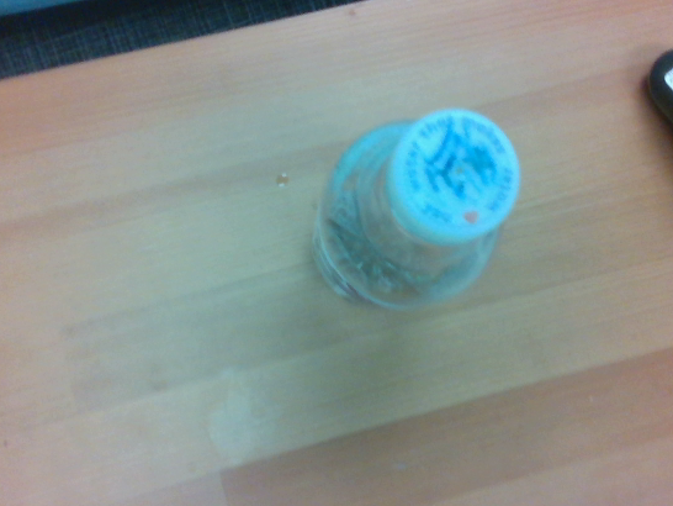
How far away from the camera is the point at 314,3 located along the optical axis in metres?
0.79

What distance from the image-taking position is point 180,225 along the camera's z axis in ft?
1.22

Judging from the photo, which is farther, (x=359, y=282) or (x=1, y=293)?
(x=1, y=293)

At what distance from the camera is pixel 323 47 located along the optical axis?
1.271 ft

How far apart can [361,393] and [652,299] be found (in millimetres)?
159

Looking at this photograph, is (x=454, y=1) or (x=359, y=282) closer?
(x=359, y=282)

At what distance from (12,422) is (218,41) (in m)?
0.21

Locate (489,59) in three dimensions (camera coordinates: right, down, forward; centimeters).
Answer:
(8.0, -10.1, 39.5)

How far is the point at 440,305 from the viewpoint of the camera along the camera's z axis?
379 millimetres

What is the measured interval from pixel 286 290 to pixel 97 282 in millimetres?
92

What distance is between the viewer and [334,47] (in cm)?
38.8

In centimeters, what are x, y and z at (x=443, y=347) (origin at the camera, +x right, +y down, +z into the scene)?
(5.4, 4.8, 37.7)

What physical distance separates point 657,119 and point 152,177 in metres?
0.27

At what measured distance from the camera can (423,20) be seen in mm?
394

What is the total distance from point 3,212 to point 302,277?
148 mm

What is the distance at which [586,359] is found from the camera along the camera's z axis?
15.07 inches

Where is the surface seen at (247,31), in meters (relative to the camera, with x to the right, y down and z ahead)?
(-0.046, -0.113, 0.384)

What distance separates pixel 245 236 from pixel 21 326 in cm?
11.5

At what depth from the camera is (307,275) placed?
375mm

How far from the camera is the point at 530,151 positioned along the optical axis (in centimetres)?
39.3
